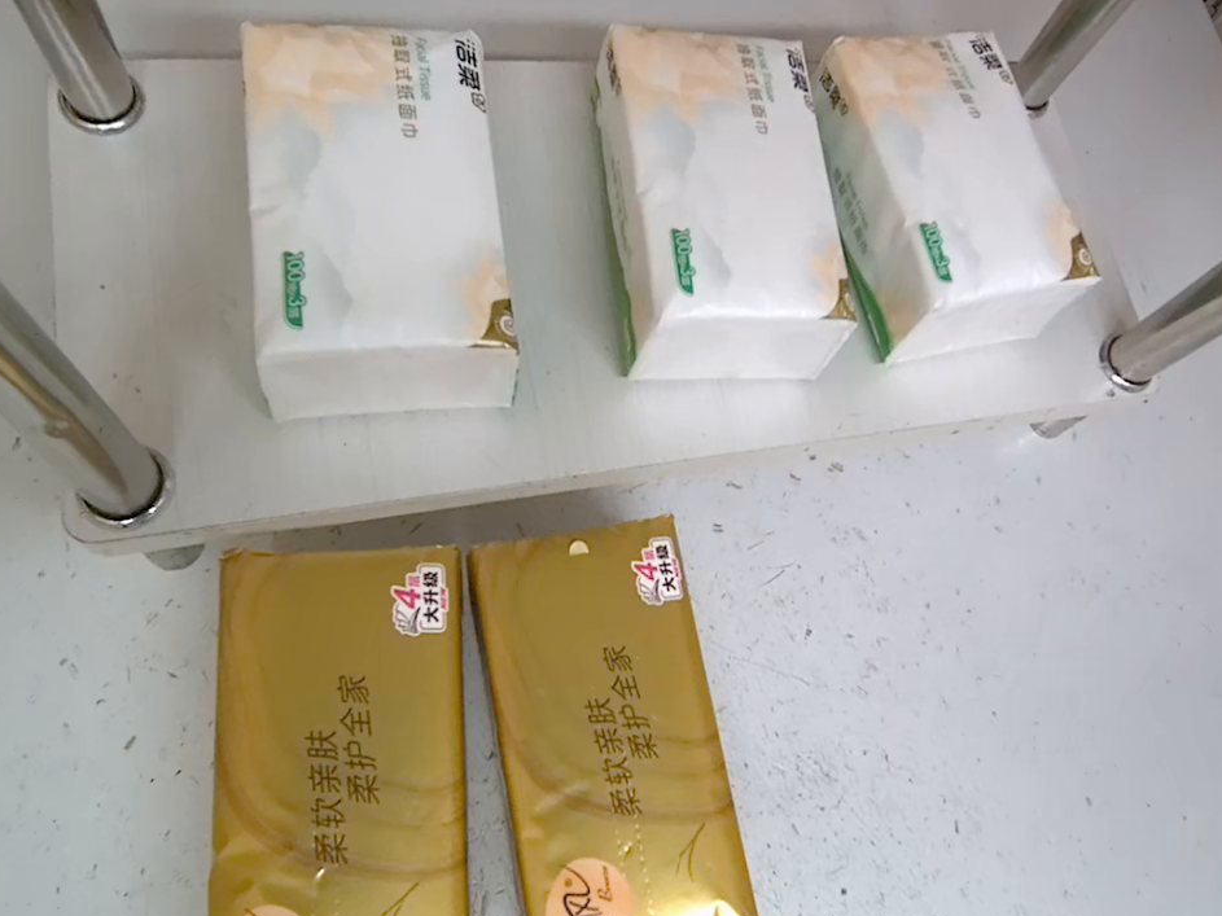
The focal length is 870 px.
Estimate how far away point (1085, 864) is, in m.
0.430
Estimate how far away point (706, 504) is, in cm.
43.8
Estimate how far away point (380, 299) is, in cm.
29.7
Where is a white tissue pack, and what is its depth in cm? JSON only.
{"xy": [371, 165], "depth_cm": 31.0}
